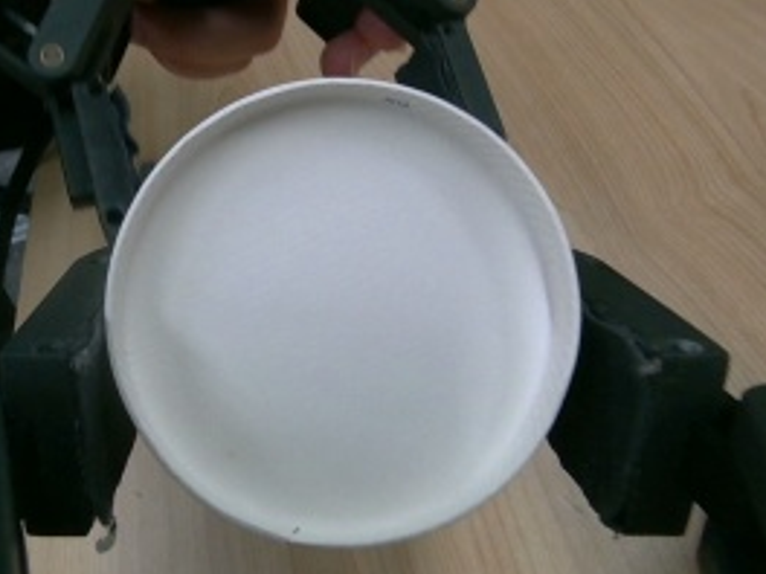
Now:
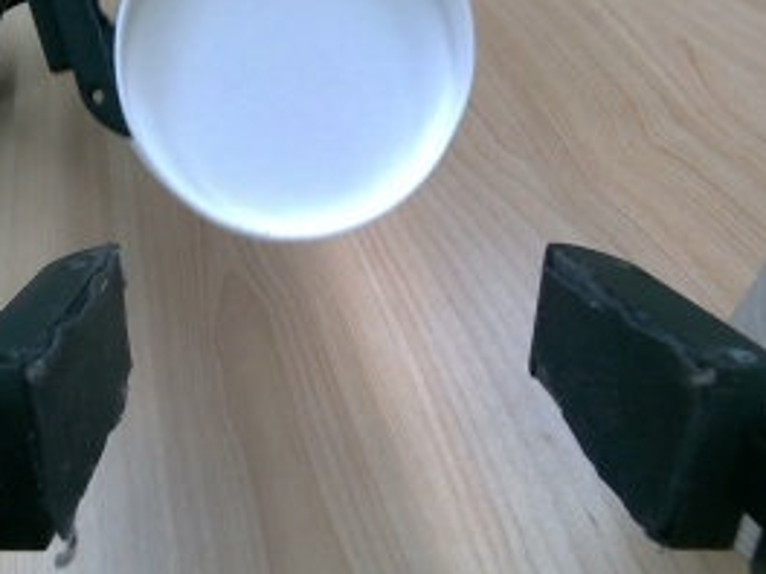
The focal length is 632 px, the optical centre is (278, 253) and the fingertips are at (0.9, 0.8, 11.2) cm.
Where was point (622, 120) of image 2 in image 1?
[674, 176]
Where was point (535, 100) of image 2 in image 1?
[585, 151]
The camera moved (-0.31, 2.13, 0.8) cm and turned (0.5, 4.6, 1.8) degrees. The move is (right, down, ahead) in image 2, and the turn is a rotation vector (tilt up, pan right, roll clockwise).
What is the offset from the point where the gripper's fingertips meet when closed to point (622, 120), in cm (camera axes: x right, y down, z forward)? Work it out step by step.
In image 1: (674, 176)
Lens distortion: small
With the camera's turn undone = (674, 176) rotated by (-0.5, -4.6, -1.8) degrees = (604, 174)
Disparity in y = 174 - 120 = 54 px
Pixels from centre = 174 - 253 = -79 px
Depth = (focal length × move down - pixels from centre × move ahead) / disparity = (632 × 2.13 - (-79) × 0.8) / 54 = (1346.16 - (-63.2)) / 54 = 1409.36 / 54 = 26.1 cm
Right of the camera = (x - centre x) × depth / focal length = (622 - 278) × 26.1 / 632 = 14.2 cm
Down from the camera = (y - centre y) × depth / focal length = (120 - 253) × 26.1 / 632 = -5.5 cm
Offset = (right, down, depth) - fingertips = (14.2, -5.5, 26.1) - (0.9, 0.8, 11.2) = (13.3, -6.3, 14.9) cm
If I closed now, would that point be between the fingertips? no
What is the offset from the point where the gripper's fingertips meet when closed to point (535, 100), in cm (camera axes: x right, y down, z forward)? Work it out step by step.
In image 1: (585, 151)
Lens distortion: small
With the camera's turn undone = (585, 151) rotated by (-0.5, -4.6, -1.8) degrees = (521, 152)
Disparity in y = 152 - 100 = 52 px
Pixels from centre = 152 - 253 = -101 px
Depth = (focal length × move down - pixels from centre × move ahead) / disparity = (632 × 2.13 - (-101) × 0.8) / 52 = (1346.16 - (-80.8)) / 52 = 1426.96 / 52 = 27.4 cm
Right of the camera = (x - centre x) × depth / focal length = (535 - 278) × 27.4 / 632 = 11.1 cm
Down from the camera = (y - centre y) × depth / focal length = (100 - 253) × 27.4 / 632 = -6.6 cm
Offset = (right, down, depth) - fingertips = (11.1, -6.6, 27.4) - (0.9, 0.8, 11.2) = (10.2, -7.4, 16.2) cm
If I closed now, would that point be between the fingertips? no
